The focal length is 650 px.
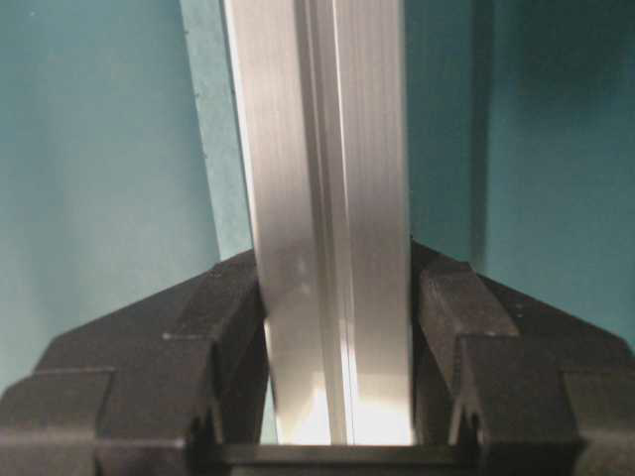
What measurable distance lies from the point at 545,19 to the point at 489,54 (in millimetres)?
18

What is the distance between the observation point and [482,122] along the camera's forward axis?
0.666 feet

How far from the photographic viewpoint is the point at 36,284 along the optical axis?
0.752 ft

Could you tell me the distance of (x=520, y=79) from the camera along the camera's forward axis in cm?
19.7

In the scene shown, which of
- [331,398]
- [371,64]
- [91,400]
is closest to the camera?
[91,400]

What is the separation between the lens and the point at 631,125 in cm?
20.1

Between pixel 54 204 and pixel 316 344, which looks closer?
pixel 316 344

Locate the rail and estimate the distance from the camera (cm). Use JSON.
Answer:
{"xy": [317, 129], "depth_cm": 11.1}

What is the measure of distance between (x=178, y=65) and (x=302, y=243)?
10.8 cm

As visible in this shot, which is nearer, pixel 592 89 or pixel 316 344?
pixel 316 344

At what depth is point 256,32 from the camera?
0.103m

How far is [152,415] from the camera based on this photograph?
0.237ft

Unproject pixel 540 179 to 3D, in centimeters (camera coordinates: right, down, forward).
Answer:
(7.4, -2.2, 20.9)

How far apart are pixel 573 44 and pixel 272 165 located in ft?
0.416

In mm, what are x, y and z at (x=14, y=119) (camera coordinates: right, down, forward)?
(-96, -41, 207)

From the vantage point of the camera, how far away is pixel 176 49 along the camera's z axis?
196 millimetres

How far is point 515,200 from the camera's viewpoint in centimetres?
21.2

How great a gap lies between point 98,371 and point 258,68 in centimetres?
5.4
